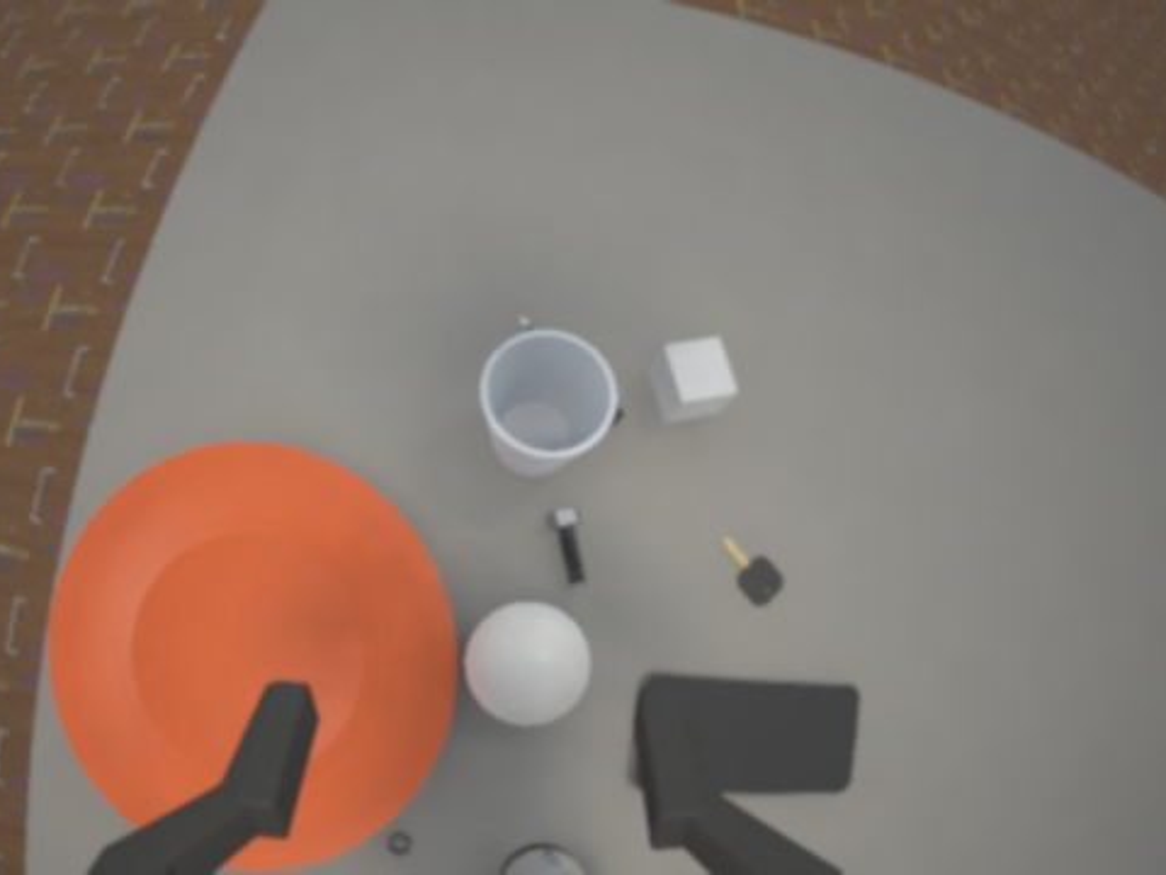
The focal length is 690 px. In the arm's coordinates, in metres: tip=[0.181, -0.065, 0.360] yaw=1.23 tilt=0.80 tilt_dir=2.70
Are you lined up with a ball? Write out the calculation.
Ball: at (528, 664)
Spot straight below the gripper: (456, 675)
Error right in the picture ≈ 0.033 m
Error up in the picture ≈ 0.008 m
Picture right, in the arm's axes = (cos(yaw), sin(yaw)) = (cos(1.23), sin(1.23)) = (0.334, 0.942)
Picture up, in the arm's axes = (-sin(yaw), cos(yaw)) = (-0.942, 0.334)
Move = error right × picture right + error up × picture up = 0.033 × (0.334, 0.942) + 0.008 × (-0.942, 0.334) = (0.003, 0.034) m
New position = tip + move = (0.181, -0.065) + (0.003, 0.034) = (0.184, -0.031) m
Distance to move = √(0.003² + 0.034²) = 0.034 m
Lined up (within 0.02 m)? 0.034 ≥ 0.02, so no
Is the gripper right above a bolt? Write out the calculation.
Bolt: at (569, 540)
Spot straight below the gripper: (456, 675)
Error right in the picture ≈ 0.064 m
Error up in the picture ≈ 0.079 m
Picture right, in the arm's axes = (cos(yaw), sin(yaw)) = (cos(1.23), sin(1.23)) = (0.334, 0.942)
Picture up, in the arm's axes = (-sin(yaw), cos(yaw)) = (-0.942, 0.334)
Move = error right × picture right + error up × picture up = 0.064 × (0.334, 0.942) + 0.079 × (-0.942, 0.334) = (-0.053, 0.087) m
New position = tip + move = (0.181, -0.065) + (-0.053, 0.087) = (0.128, 0.022) m
Distance to move = √((-0.053)² + 0.087²) = 0.102 m
Lined up (within 0.02 m)? 0.102 ≥ 0.02, so no
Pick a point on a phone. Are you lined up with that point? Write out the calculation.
Phone: at (768, 732)
Spot straight below the gripper: (456, 675)
Error right in the picture ≈ 0.189 m
Error up in the picture ≈ -0.042 m
Picture right, in the arm's axes = (cos(yaw), sin(yaw)) = (cos(1.23), sin(1.23)) = (0.334, 0.942)
Picture up, in the arm's axes = (-sin(yaw), cos(yaw)) = (-0.942, 0.334)
Move = error right × picture right + error up × picture up = 0.189 × (0.334, 0.942) + (-0.042) × (-0.942, 0.334) = (0.103, 0.164) m
New position = tip + move = (0.181, -0.065) + (0.103, 0.164) = (0.284, 0.099) m
Distance to move = √(0.103² + 0.164²) = 0.194 m
Lined up (within 0.02 m)? 0.194 ≥ 0.02, so no
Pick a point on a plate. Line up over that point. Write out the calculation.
Plate: at (241, 613)
Spot straight below the gripper: (456, 675)
Error right in the picture ≈ -0.129 m
Error up in the picture ≈ 0.031 m
Picture right, in the arm's axes = (cos(yaw), sin(yaw)) = (cos(1.23), sin(1.23)) = (0.334, 0.942)
Picture up, in the arm's axes = (-sin(yaw), cos(yaw)) = (-0.942, 0.334)
Move = error right × picture right + error up × picture up = -0.129 × (0.334, 0.942) + 0.031 × (-0.942, 0.334) = (-0.072, -0.111) m
New position = tip + move = (0.181, -0.065) + (-0.072, -0.111) = (0.109, -0.176) m
Distance to move = √((-0.072)² + (-0.111)²) = 0.132 m
Lined up before moving (within 0.02 m)? 0.132 ≥ 0.02, so no
